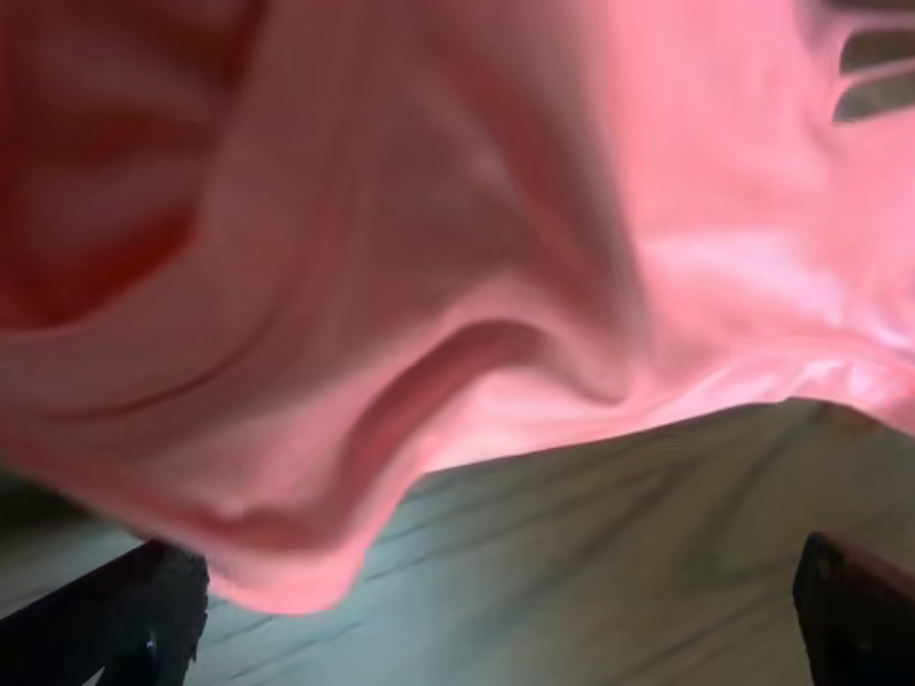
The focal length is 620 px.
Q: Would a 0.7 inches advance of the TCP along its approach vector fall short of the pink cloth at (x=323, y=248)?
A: Yes
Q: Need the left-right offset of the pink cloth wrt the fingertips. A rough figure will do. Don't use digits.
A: Left: one inch
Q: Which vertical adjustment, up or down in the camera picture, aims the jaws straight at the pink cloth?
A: Up
